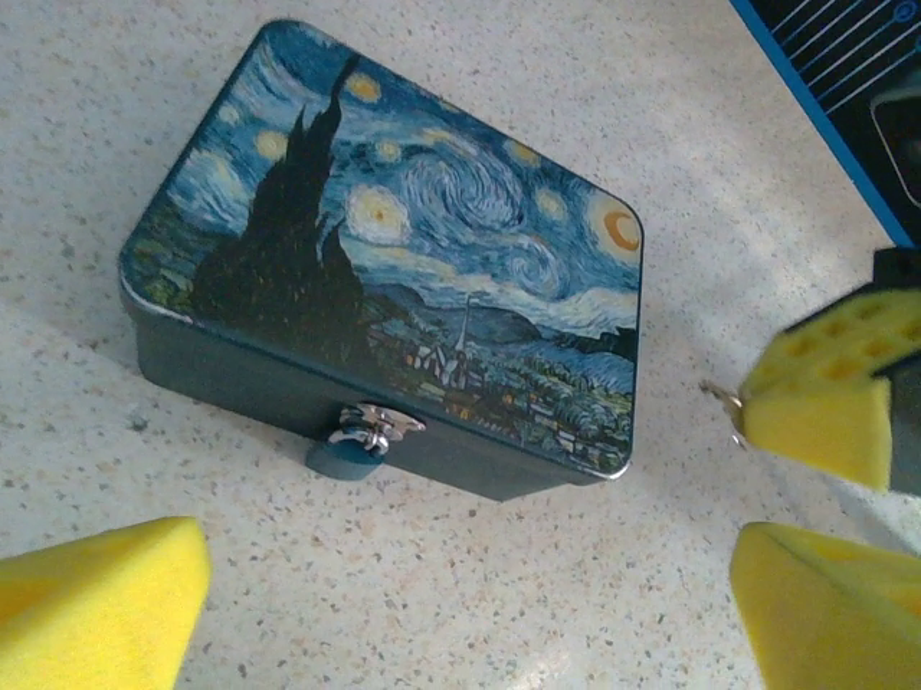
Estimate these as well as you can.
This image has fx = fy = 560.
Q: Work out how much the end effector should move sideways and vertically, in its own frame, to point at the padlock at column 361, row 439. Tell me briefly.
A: Go 3.6 centimetres to the left and 4.1 centimetres down.
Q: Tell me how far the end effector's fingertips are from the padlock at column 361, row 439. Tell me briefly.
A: That's about 10.0 centimetres.
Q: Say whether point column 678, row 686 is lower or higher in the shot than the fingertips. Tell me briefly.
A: In the shot, point column 678, row 686 appears lower than the fingertips.
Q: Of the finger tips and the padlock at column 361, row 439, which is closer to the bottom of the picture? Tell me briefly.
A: The finger tips are nearer the bottom of the picture than the padlock at column 361, row 439.
